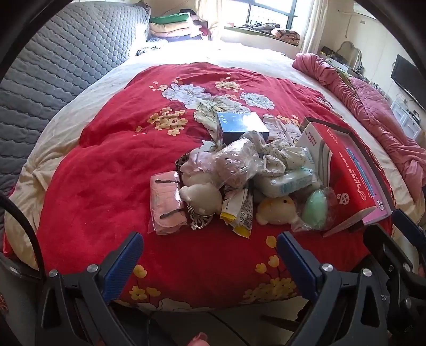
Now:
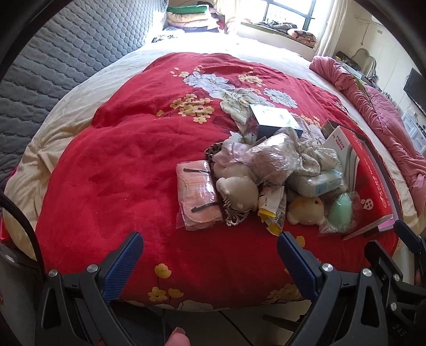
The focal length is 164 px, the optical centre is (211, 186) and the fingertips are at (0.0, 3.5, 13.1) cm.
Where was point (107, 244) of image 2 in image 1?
[93, 249]
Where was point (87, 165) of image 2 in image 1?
[76, 182]
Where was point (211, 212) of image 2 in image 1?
[176, 217]
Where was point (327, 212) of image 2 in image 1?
[300, 210]
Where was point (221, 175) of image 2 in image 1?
[187, 183]
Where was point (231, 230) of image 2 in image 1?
[199, 233]
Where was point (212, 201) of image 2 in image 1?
[178, 208]
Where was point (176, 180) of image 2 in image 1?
[150, 190]
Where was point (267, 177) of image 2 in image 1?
[225, 182]
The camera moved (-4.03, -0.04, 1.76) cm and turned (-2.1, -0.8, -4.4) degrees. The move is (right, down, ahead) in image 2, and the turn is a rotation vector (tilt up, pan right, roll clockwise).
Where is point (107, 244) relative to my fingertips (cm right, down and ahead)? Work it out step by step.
Match in image 1: (93, 249)
Lens distortion: too large to triangulate
Depth by eye ≈ 15.1 cm
Right of the camera ≈ -11.9 cm
Down from the camera ≈ 6.6 cm
Offset = (right, down, depth) - fingertips = (-11.9, 6.6, 15.1) - (0.0, 3.5, 13.1) = (-11.9, 3.1, 2.0) cm
Is that point where the fingertips would close? no
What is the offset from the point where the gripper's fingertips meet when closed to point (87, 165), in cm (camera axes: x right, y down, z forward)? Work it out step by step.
Match in image 1: (76, 182)
Lens distortion: too large to triangulate
Depth by eye ≈ 19.4 cm
Right of the camera ≈ -18.7 cm
Down from the camera ≈ -3.1 cm
Offset = (right, down, depth) - fingertips = (-18.7, -3.1, 19.4) - (0.0, 3.5, 13.1) = (-18.7, -6.6, 6.3) cm
Is that point where the fingertips would close? no
